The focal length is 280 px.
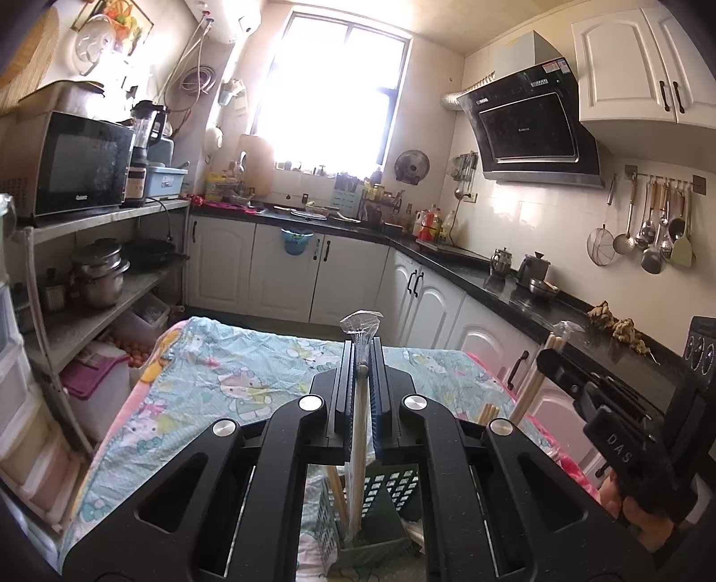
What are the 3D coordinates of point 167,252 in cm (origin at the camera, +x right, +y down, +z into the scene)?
(-100.7, -17.7, 120.6)

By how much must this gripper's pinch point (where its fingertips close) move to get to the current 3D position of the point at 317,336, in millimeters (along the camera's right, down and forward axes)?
(-251, 285, 1567)

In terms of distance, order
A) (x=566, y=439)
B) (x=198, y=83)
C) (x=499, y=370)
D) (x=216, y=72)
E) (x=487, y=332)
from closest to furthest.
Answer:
(x=566, y=439) → (x=499, y=370) → (x=487, y=332) → (x=198, y=83) → (x=216, y=72)

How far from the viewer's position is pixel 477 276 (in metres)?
1.053

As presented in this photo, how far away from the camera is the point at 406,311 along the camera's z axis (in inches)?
55.18

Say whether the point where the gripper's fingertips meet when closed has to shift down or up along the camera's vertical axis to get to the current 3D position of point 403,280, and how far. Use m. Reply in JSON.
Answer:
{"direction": "up", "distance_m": 0.063}

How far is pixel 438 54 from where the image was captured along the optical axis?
1824mm

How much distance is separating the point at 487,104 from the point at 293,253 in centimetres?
143.0

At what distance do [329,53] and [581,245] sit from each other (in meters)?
2.363

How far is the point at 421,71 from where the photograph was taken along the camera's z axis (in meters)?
1.871

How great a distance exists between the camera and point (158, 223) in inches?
52.01

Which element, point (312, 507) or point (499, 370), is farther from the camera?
point (499, 370)

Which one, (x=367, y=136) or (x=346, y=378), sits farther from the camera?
(x=367, y=136)

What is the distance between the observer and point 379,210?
206.9 cm

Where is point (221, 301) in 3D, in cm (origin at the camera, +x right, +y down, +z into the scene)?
(-85.6, 10.0, 158.5)

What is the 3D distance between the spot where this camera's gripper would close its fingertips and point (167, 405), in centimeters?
39.2

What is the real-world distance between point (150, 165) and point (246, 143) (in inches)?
39.71

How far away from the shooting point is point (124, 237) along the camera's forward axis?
115.9 centimetres

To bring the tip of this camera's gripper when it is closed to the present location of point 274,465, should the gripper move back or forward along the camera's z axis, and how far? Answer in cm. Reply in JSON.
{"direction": "back", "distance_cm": 7.8}

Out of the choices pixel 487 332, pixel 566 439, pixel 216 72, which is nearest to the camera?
pixel 566 439

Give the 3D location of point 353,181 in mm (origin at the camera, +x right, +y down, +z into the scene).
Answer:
(-34, -818, 2059)

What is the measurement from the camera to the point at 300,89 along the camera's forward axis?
5.950 ft

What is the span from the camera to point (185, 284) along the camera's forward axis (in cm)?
147.1

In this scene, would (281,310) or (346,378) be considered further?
(281,310)

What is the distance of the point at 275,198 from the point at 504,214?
161.9cm

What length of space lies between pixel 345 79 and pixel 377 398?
2.519 meters

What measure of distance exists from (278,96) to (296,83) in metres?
0.187
